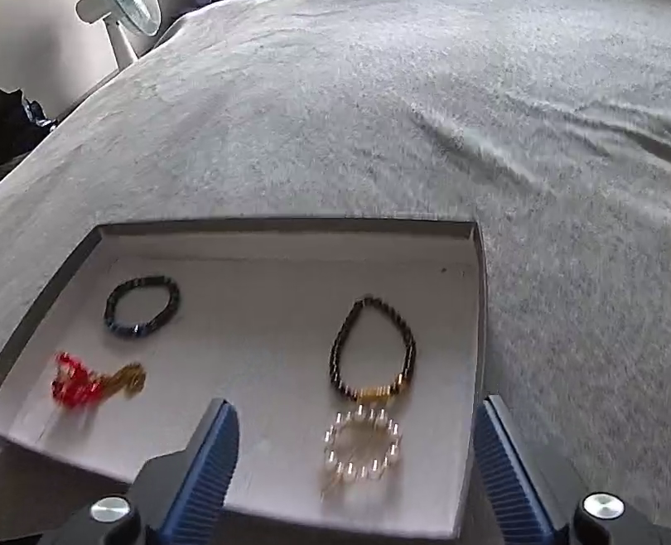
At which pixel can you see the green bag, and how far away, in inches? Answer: No green bag in view, so I can't say.
Where in the image do you see the tray, and how far from the camera (in inches)? Answer: (276, 232), 13.5 in
is the camera less than 6 in away from pixel (465, 376)
Answer yes or no. Answer: No.
So how far away from us is pixel (179, 79) in this picture? In inches, please. Answer in a sentence. Answer: Pixel (179, 79) has a depth from the camera of 27.2 in.
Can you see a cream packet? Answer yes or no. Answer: No.
